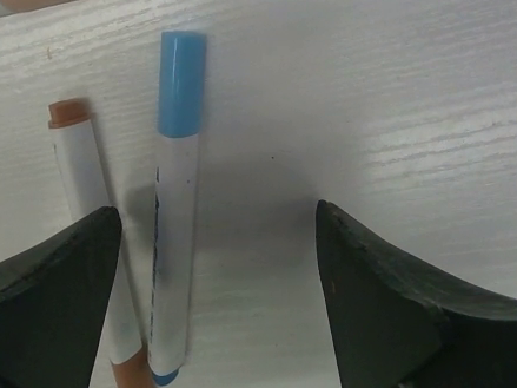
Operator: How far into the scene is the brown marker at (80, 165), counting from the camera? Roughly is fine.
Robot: 15 centimeters
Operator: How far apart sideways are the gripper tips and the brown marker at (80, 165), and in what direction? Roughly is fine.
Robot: 4 centimeters to the left
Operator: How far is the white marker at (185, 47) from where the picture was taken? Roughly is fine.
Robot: 13 centimeters
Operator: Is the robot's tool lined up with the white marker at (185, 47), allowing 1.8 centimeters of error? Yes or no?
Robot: no
